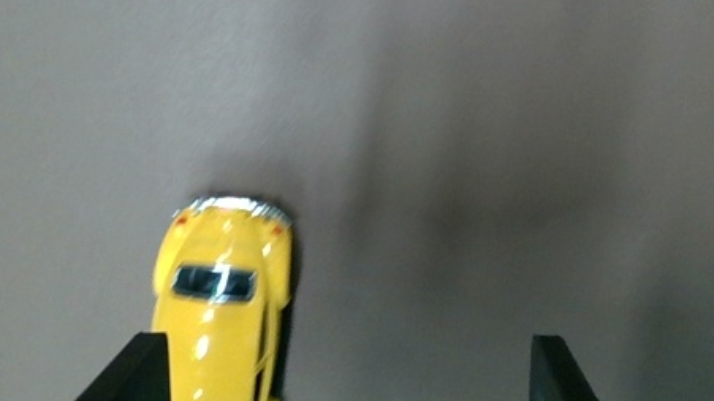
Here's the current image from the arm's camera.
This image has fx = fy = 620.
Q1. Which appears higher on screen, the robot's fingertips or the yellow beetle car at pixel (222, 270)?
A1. the yellow beetle car at pixel (222, 270)

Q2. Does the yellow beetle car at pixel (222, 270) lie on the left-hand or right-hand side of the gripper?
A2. left

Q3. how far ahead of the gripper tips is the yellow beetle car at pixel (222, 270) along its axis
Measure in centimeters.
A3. 3.8 centimeters

